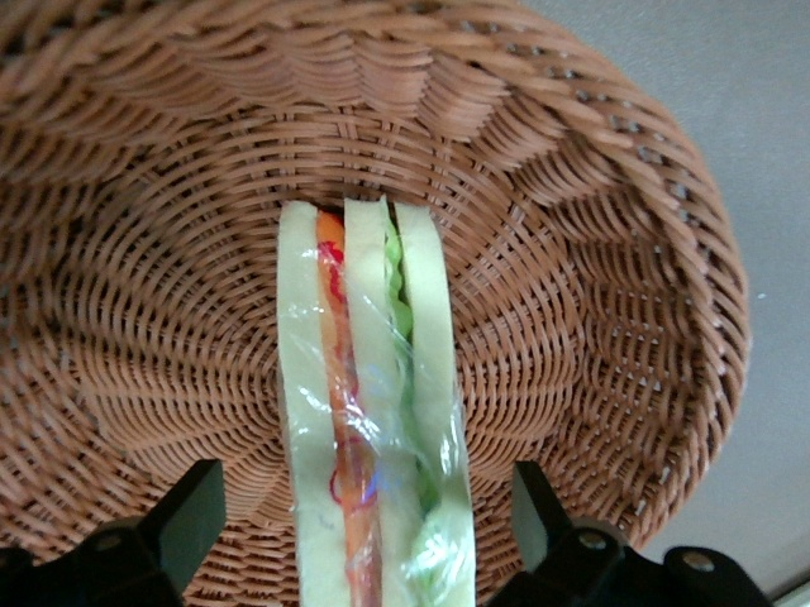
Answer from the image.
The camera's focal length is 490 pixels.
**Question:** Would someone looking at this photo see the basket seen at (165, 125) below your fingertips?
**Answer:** no

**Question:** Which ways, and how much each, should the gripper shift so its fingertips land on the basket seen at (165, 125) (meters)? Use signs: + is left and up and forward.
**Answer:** (0.062, 0.110, 0.004)

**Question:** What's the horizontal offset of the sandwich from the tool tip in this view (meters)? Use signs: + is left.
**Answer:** -0.002

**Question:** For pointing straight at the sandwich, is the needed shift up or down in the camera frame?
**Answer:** up

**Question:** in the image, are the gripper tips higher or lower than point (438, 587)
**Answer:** higher

